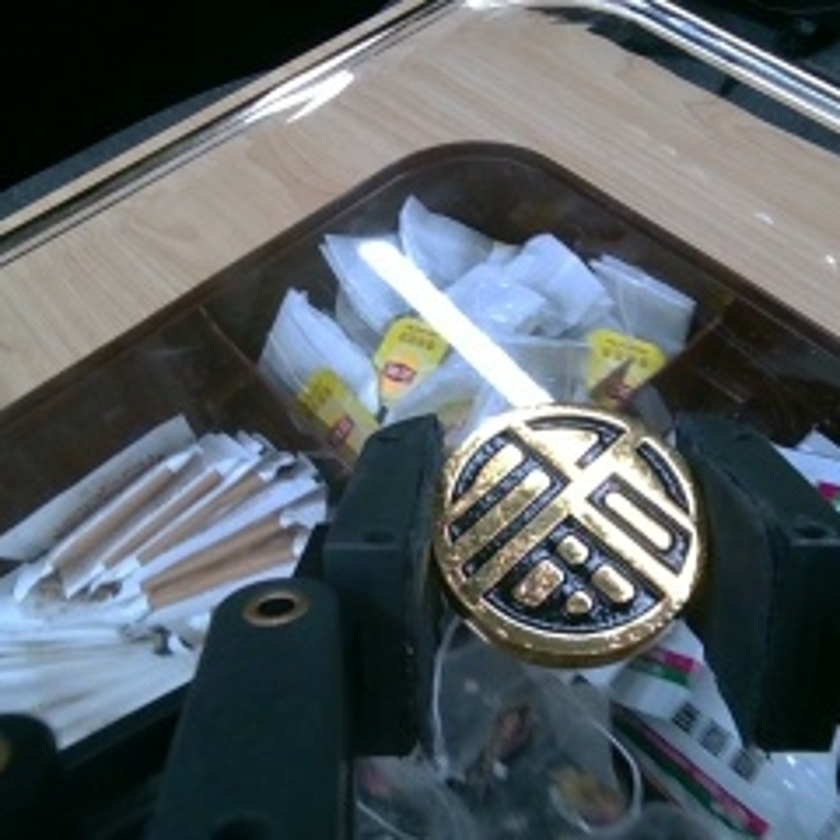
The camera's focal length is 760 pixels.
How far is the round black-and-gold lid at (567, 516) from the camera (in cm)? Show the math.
Real span: about 3.2 cm
Edges: (567, 407), (567, 666)
Apparent span = 666 - 407 = 259 px
Distance from the camera = focal length * real span / apparent span = 760 * 3.2 / 259 = 9.4 cm
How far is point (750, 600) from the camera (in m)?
0.077
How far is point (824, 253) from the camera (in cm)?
32.6
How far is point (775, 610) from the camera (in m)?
0.073
